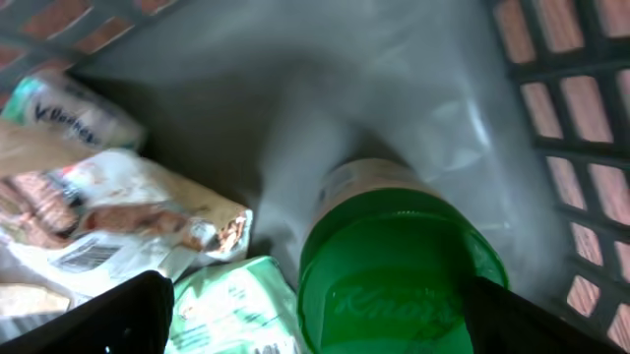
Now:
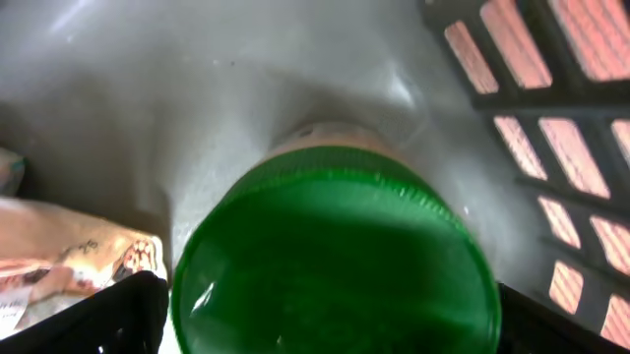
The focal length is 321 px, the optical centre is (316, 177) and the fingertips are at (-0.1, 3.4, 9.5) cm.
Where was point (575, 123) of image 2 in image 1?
[621, 171]
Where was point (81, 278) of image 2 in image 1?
[194, 235]
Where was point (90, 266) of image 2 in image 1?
[202, 226]
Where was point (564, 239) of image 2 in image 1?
[588, 257]
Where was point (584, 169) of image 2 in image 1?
[619, 205]
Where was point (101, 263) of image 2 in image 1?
[211, 225]
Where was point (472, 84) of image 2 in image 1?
[536, 128]
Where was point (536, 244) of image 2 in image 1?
[562, 260]
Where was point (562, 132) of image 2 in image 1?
[608, 177]
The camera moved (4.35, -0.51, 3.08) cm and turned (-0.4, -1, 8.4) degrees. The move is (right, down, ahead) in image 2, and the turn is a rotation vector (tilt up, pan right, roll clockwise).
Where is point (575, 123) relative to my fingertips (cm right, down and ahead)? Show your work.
Same point in image 1: (621, 171)
Lens distortion: small
Corrected for the turn = (621, 171) rotated by (0.4, 1, -8.4) degrees = (628, 123)
Shift in x = 628 - 575 = 53 px
Pixels from centre = 628 - 316 = 312 px
Depth = (focal length × move right - pixels from centre × move ahead) / shift = (321 × 4.35 - 312 × 3.08) / 53 = (1396.35 - 960.96) / 53 = 435.39 / 53 = 8.2 cm
Right of the camera = (x - centre x) × depth / focal length = (575 - 316) × 8.2 / 321 = 6.6 cm
Down from the camera = (y - centre y) × depth / focal length = (123 - 177) × 8.2 / 321 = -1.4 cm
Offset = (right, down, depth) - fingertips = (6.6, -1.4, 8.2) - (-0.1, 3.4, 9.5) = (6.7, -4.8, -1.3) cm
Between the fingers? no
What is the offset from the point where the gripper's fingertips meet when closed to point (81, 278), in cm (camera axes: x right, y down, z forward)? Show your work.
Same point in image 1: (194, 235)
Lens distortion: small
Corrected for the turn = (194, 235) rotated by (0.4, 1, -8.4) degrees = (210, 249)
Shift in x = 210 - 81 = 129 px
Pixels from centre = 210 - 316 = -106 px
Depth = (focal length × move right - pixels from centre × move ahead) / shift = (321 × 4.35 - (-106) × 3.08) / 129 = (1396.35 - (-326.48)) / 129 = 1722.83 / 129 = 13.4 cm
Right of the camera = (x - centre x) × depth / focal length = (81 - 316) × 13.4 / 321 = -9.8 cm
Down from the camera = (y - centre y) × depth / focal length = (278 - 177) × 13.4 / 321 = 4.2 cm
Offset = (right, down, depth) - fingertips = (-9.8, 4.2, 13.4) - (-0.1, 3.4, 9.5) = (-9.7, 0.8, 3.9) cm
Between the fingers? no
